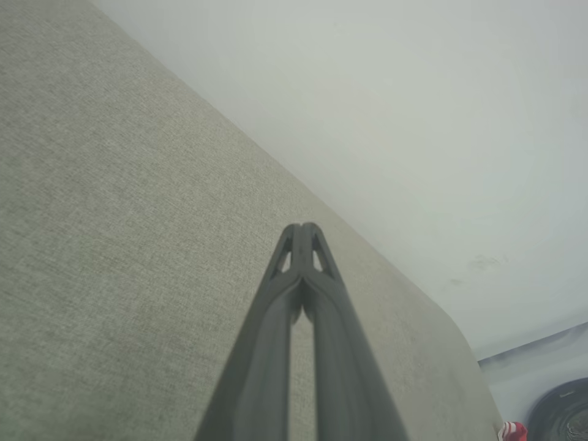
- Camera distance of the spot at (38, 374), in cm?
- 12.9 cm
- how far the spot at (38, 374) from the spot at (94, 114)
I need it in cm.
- 17.5 cm
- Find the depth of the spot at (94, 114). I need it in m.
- 0.222 m
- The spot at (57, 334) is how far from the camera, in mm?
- 140 mm
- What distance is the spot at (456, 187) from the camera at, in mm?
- 637 mm
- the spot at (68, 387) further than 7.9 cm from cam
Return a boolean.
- true
